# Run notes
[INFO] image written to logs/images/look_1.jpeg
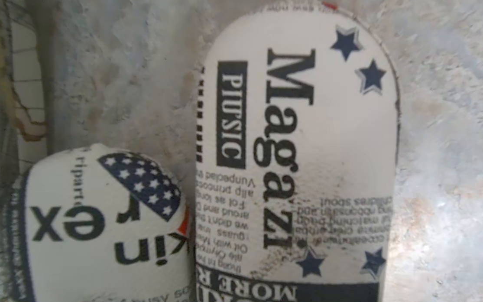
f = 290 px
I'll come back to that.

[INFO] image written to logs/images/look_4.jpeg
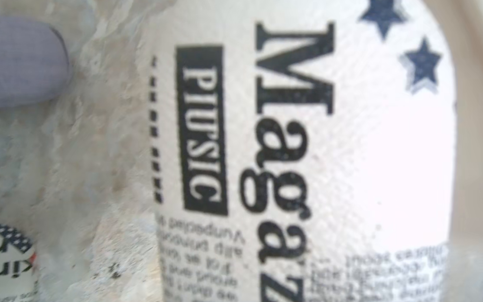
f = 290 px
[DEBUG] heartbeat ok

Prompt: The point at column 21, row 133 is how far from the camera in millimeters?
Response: 241 millimetres

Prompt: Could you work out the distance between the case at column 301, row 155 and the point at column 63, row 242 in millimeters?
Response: 227 millimetres

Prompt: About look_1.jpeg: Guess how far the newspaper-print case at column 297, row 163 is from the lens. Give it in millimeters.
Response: 76 millimetres

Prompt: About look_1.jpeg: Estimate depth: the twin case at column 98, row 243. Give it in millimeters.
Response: 89 millimetres

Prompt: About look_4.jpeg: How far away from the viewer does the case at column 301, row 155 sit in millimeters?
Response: 57 millimetres

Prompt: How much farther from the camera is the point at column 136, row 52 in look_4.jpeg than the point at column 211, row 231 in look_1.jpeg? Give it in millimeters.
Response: 185 millimetres

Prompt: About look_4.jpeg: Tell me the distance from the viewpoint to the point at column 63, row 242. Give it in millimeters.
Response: 228 millimetres

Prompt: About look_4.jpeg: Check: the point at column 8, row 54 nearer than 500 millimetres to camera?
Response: yes

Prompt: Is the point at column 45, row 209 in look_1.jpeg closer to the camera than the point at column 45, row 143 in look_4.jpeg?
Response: yes

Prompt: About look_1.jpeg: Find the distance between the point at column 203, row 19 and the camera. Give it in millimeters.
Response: 104 millimetres

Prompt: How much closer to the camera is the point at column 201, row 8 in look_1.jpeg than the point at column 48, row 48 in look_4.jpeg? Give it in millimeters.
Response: 125 millimetres

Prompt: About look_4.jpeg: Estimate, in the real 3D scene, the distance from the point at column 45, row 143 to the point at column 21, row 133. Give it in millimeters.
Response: 17 millimetres

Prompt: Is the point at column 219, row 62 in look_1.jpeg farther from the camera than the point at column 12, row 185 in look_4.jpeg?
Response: no

